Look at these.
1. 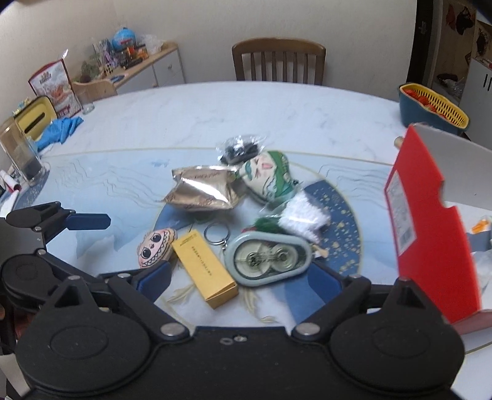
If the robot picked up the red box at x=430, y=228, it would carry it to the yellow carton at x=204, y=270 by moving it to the left in the frame.
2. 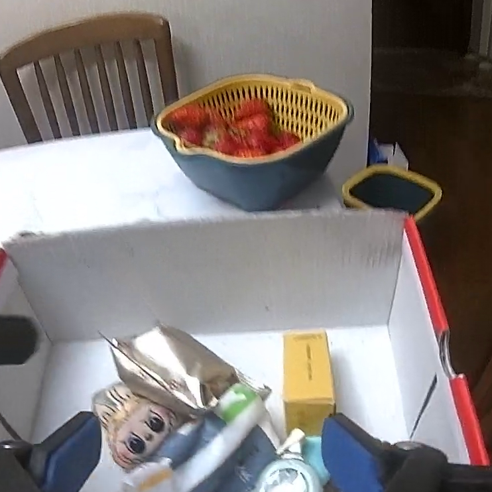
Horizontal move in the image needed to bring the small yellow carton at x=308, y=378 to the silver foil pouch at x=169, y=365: left.
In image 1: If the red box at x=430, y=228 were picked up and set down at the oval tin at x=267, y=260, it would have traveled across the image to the left.
